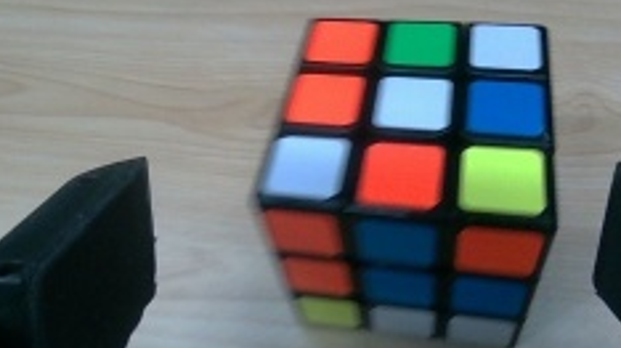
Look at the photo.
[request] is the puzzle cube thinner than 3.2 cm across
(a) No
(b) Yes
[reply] (a)
